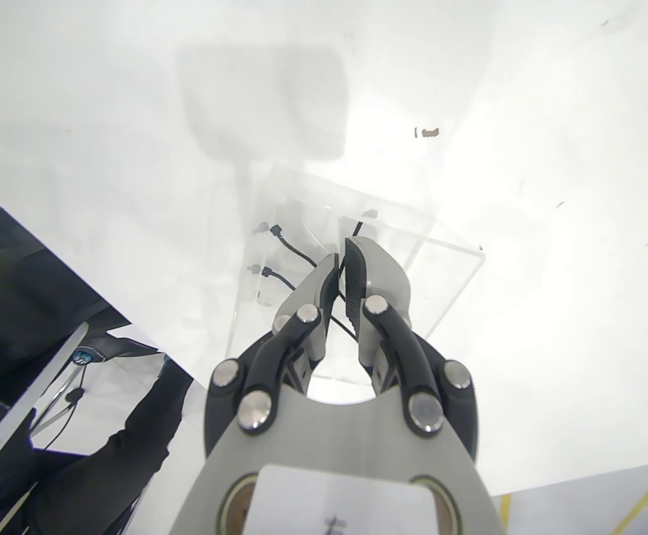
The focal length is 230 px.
> Which is nearer to us in this shot, pixel (471, 309) or pixel (288, 319)?
[a] pixel (471, 309)
[b] pixel (288, 319)
[b] pixel (288, 319)
> Guess how far pixel (385, 286) is from the lens.
[a] 9.3cm
[b] 6.3cm
[a] 9.3cm
> Quick one: depth of pixel (347, 98)?
[a] 10.0cm
[b] 17.6cm
[a] 10.0cm
> How much distance separates the camera from pixel (228, 86)?
[a] 20.0cm
[b] 9.6cm
[c] 4.6cm
[d] 41.5cm
[b] 9.6cm
